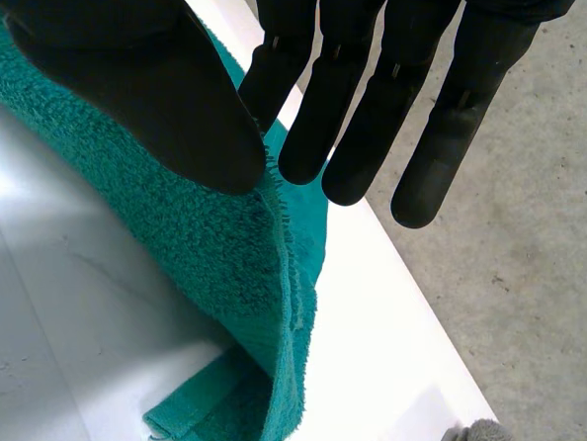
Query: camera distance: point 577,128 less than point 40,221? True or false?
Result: false
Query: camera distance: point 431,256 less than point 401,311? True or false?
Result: false
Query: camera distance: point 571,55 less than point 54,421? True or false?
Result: false
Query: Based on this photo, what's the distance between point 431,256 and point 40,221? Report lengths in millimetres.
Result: ~552 millimetres
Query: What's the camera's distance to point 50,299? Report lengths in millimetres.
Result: ~150 millimetres
